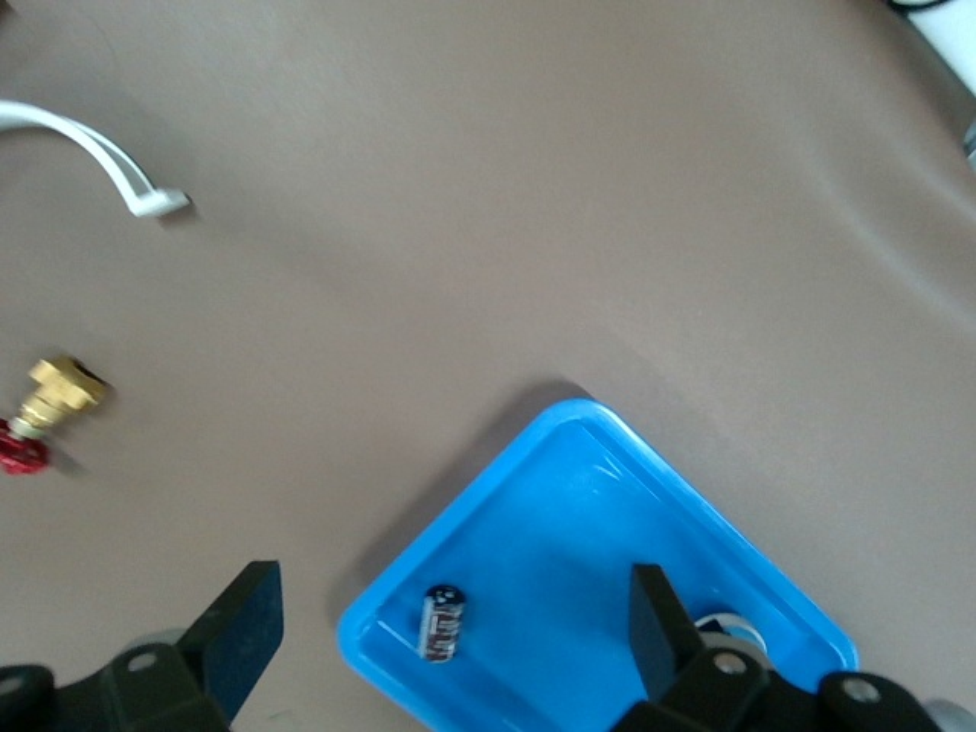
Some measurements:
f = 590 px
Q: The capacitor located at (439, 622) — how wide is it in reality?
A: Looks like 2.7 centimetres.
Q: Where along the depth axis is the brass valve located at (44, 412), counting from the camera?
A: The camera is 37.8 centimetres from the brass valve located at (44, 412).
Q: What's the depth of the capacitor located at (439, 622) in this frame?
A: The capacitor located at (439, 622) sits about 41.9 centimetres away.
